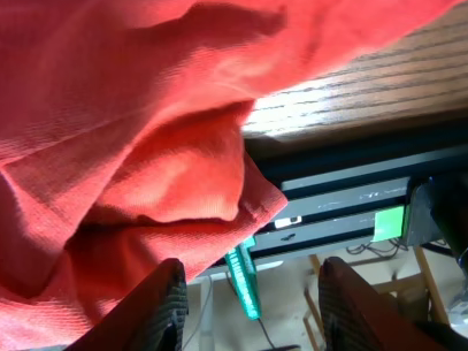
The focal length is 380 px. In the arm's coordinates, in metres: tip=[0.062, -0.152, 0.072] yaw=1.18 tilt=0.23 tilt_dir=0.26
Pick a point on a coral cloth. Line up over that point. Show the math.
Coral cloth: pixel (22, 196)
Where the gripper would land: (231, 152)
Offset right in the picture ~ -0.061 m
Offset up in the picture ~ 0.009 m (as if seen from straight overhead; perspective puts the point's pixel below the landing spot)
Picture right, in the arm's axes = (cos(yaw), sin(yaw)) = (cos(1.18), sin(1.18)) = (0.381, 0.925)
Picture up, in the arm's axes = (-sin(yaw), cos(yaw)) = (-0.925, 0.381)
Move = offset right * picture right + offset up * picture up = -0.061 * (0.381, 0.925) + 0.009 * (-0.925, 0.381) = (-0.032, -0.053) m
New position = tip + move = (0.062, -0.152) + (-0.032, -0.053) = (0.030, -0.205) m
Length of the move = sqrt((-0.032)**2 + (-0.053)**2) = 0.062 m
Lined up already (within 0.02 m)? 0.062 >= 0.02, so no
